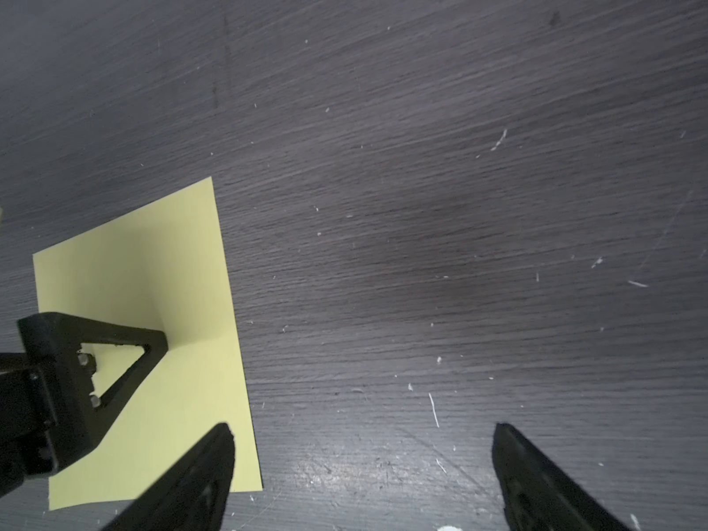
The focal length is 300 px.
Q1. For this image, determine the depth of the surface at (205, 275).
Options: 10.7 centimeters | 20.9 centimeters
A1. 20.9 centimeters

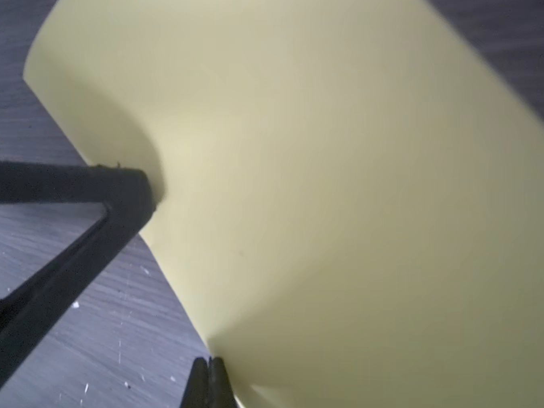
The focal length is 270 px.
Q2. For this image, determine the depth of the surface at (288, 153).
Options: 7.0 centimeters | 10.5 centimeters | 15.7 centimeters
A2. 7.0 centimeters

